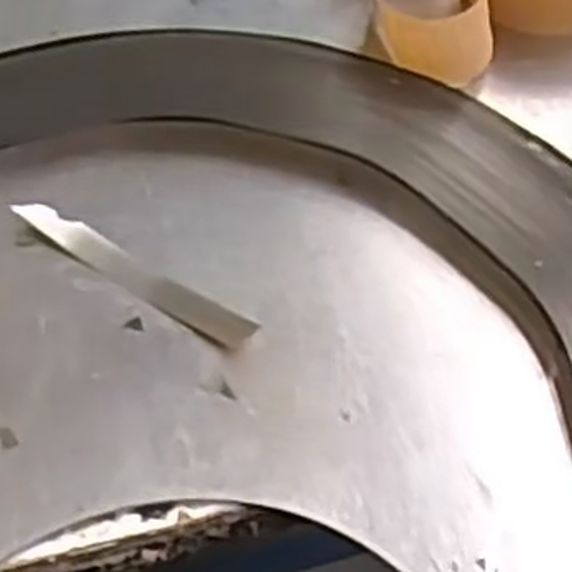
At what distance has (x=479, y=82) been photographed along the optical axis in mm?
359

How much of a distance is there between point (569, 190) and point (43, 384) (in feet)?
0.514

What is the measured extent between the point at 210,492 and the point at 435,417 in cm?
6.1

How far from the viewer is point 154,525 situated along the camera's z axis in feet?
0.954

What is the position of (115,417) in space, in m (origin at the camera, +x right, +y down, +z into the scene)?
(-0.045, 0.035, 0.305)

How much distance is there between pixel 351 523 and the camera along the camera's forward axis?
0.282 m

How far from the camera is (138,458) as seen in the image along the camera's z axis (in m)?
0.299

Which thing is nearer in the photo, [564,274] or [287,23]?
[564,274]

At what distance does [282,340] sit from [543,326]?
7.0 centimetres

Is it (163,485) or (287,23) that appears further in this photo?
(287,23)

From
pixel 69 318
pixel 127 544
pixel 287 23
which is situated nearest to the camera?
pixel 127 544

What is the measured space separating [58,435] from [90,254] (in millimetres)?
55

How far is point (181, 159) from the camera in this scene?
1.142ft

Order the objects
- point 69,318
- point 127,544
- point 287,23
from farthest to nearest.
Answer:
point 287,23, point 69,318, point 127,544

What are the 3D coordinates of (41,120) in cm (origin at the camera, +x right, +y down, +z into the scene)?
(-7.6, -5.2, 35.6)

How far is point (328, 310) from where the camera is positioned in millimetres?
316

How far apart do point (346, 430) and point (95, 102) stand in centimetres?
13.8

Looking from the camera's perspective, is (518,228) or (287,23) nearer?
(518,228)

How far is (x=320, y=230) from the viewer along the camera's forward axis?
330mm

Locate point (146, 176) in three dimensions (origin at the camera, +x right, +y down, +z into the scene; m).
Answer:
(-0.042, -0.033, 0.345)

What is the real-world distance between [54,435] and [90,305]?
39 mm

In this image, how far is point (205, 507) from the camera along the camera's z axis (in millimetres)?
293

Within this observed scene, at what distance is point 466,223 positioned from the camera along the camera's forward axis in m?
0.322
